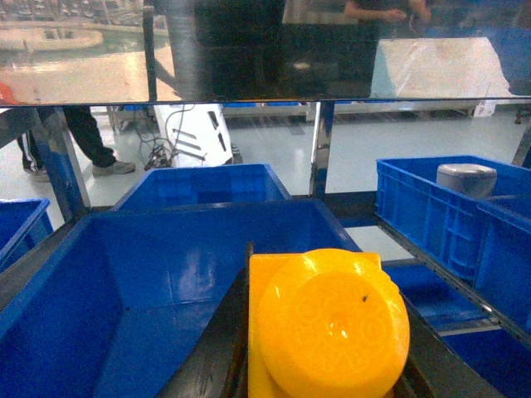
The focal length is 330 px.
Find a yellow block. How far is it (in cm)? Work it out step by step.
Location: (327, 327)
Endpoints: (248, 322), (408, 322)
Size in pixels = 408 - 248 = 160 px
Physical size: about 3.1 cm
Depth = focal length * physical size / size in pixels = 330 * 3.1 / 160 = 6.4 cm
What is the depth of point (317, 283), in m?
0.064
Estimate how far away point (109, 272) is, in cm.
53.0
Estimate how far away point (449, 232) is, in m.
0.677
